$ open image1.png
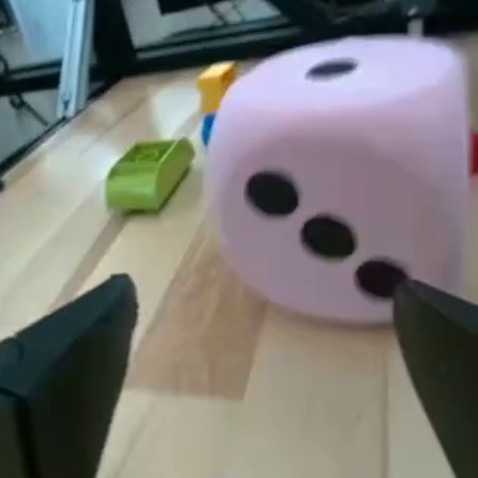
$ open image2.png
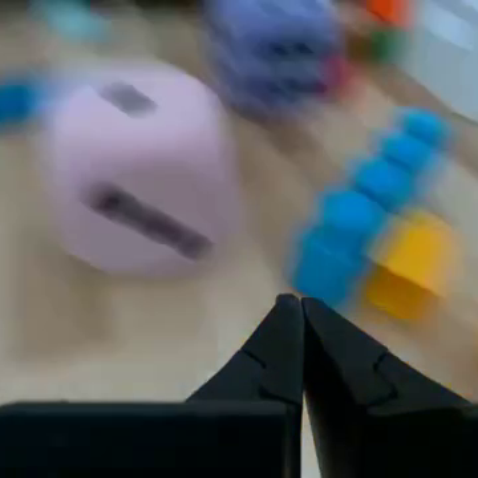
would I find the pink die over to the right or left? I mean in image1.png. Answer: right
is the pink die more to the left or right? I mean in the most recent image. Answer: left
